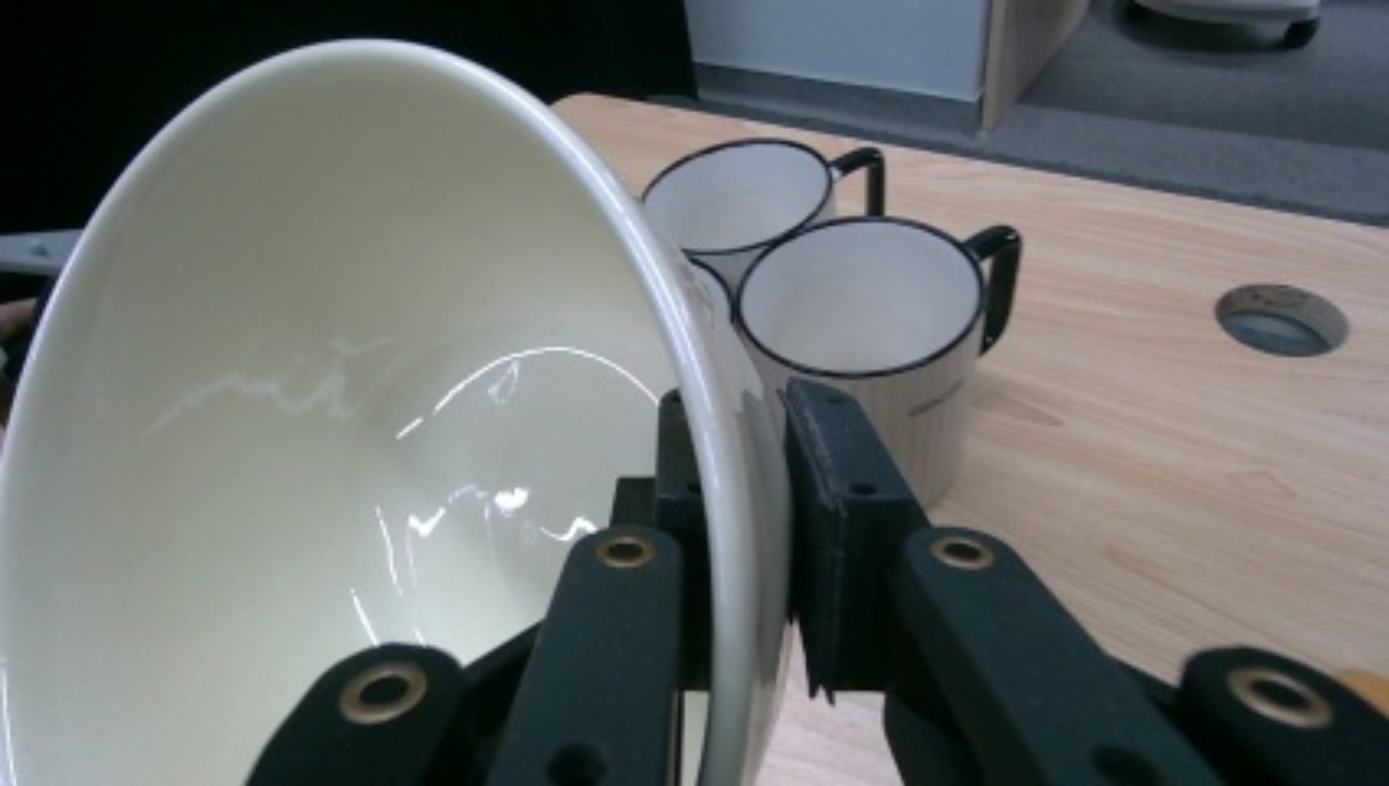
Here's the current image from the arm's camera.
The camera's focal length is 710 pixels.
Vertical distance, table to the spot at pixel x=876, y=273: 8 centimetres
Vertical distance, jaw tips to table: 18 centimetres
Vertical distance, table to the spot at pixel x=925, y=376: 9 centimetres
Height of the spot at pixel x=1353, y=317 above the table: 0 centimetres
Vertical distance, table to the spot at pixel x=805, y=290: 7 centimetres
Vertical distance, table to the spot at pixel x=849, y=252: 8 centimetres
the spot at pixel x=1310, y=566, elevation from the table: 0 centimetres
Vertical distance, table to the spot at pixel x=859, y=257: 8 centimetres
